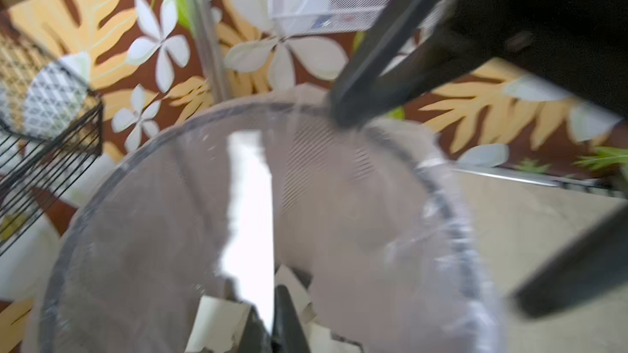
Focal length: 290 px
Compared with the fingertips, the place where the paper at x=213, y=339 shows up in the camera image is lower.
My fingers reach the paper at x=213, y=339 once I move 6 centimetres left, 21 centimetres down and 11 centimetres forward.
